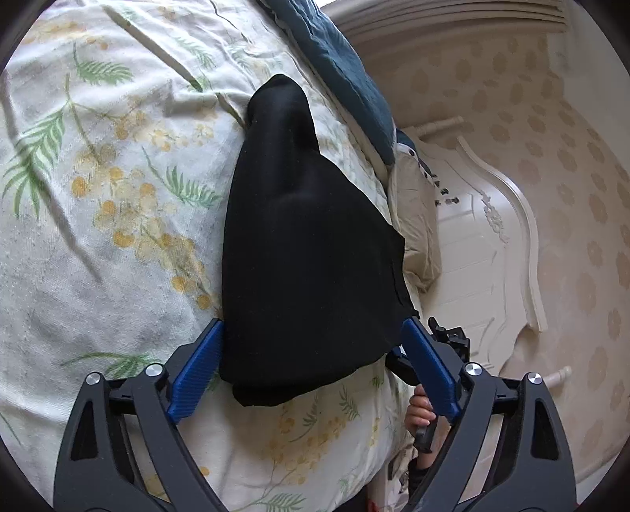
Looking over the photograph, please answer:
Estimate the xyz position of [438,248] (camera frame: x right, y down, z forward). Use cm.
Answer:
(50.9, -2.6, 90.2)

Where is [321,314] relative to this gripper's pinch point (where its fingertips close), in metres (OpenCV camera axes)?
(0.005, 0.002, 0.016)

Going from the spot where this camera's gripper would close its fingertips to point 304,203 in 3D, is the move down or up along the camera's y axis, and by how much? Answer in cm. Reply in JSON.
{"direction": "up", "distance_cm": 6.9}

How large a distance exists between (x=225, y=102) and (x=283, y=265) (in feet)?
0.475

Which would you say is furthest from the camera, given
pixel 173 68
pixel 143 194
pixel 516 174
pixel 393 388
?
pixel 516 174

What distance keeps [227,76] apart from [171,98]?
9.5cm

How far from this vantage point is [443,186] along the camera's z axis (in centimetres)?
109.1

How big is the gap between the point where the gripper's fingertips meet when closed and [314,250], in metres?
0.045

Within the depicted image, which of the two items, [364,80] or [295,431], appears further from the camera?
[364,80]

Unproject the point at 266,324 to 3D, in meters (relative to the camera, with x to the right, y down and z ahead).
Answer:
(-0.024, 0.035, 0.116)

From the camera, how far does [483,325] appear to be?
761 millimetres

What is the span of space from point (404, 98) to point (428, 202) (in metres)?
0.876

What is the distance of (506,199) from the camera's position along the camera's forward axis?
2.881 feet

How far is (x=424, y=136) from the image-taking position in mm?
1317

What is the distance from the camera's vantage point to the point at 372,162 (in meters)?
0.761

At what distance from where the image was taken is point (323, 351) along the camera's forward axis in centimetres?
13.7

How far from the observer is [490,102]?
1072 millimetres

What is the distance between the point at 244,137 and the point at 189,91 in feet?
0.215

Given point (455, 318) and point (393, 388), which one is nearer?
point (393, 388)

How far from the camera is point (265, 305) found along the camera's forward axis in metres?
0.119

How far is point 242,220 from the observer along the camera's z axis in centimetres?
13.1

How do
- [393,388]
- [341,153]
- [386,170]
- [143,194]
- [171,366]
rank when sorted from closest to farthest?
[171,366]
[143,194]
[393,388]
[341,153]
[386,170]

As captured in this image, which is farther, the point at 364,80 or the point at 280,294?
the point at 364,80

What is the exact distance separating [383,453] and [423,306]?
2.432ft

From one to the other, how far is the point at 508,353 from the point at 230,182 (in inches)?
41.43

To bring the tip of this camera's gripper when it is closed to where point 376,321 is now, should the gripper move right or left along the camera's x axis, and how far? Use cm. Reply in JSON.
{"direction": "right", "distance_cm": 5.6}

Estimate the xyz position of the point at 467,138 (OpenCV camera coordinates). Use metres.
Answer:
(0.964, -0.730, 1.183)
